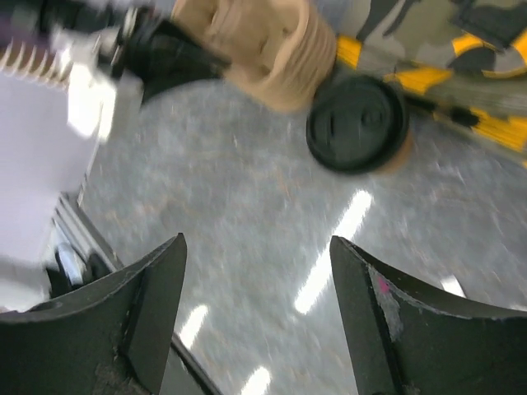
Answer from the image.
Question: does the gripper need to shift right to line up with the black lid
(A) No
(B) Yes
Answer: B

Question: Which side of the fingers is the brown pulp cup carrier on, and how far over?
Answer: 0.007m to the right

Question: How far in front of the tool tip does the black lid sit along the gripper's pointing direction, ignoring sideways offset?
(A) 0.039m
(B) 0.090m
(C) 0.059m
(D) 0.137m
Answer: D

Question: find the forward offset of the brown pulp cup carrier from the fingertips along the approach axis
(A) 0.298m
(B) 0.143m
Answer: A

